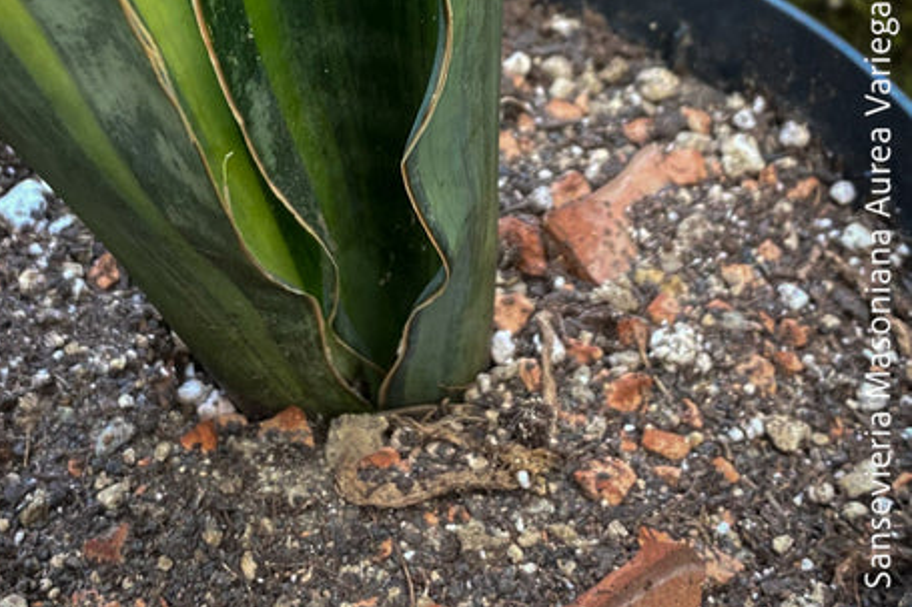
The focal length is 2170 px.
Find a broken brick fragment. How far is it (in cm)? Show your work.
Location: (608, 213)
Endpoints: (564, 261), (694, 149)
Apparent span = sqrt((694 - 564)^2 + (261 - 149)^2) = 172 px
Actual span ≈ 2.8 cm
Depth = focal length * actual span / apparent span = 2170 * 2.8 / 172 = 35.3 cm
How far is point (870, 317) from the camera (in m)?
0.342
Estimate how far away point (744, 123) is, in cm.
37.3
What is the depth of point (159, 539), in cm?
31.0
